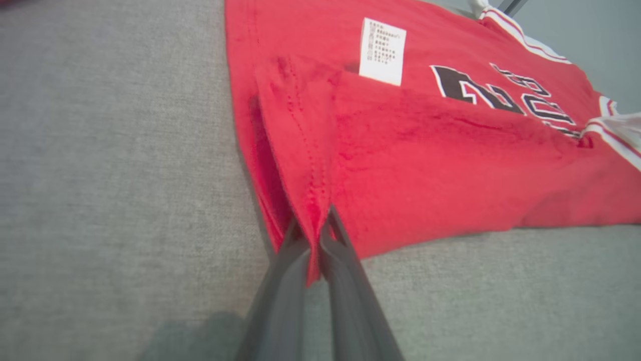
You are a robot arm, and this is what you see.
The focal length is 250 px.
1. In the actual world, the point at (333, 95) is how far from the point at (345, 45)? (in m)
0.062 m
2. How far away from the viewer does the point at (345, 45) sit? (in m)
0.172 m
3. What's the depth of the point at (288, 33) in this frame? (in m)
0.159 m
